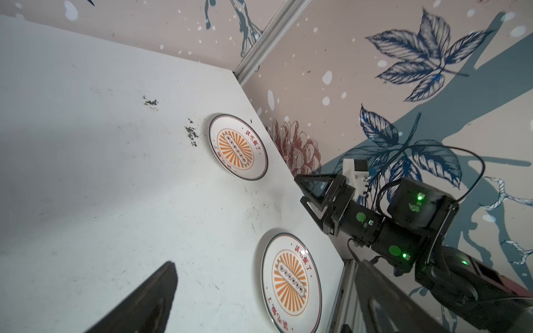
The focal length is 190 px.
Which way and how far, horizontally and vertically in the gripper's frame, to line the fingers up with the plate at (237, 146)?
0.066 m to the left; 0.093 m down
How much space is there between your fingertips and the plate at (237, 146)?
0.402 m
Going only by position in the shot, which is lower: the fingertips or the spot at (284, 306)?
the spot at (284, 306)
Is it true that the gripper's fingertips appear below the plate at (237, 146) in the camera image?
yes
